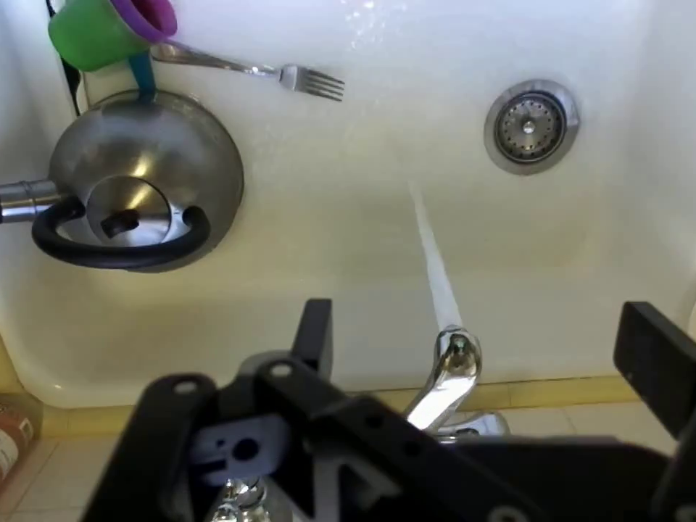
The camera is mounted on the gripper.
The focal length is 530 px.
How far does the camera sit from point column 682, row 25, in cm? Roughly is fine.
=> 51 cm
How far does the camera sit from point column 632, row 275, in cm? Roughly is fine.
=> 62 cm
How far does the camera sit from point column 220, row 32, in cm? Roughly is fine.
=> 57 cm
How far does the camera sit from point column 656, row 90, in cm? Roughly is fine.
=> 56 cm
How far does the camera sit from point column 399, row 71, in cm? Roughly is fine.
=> 59 cm
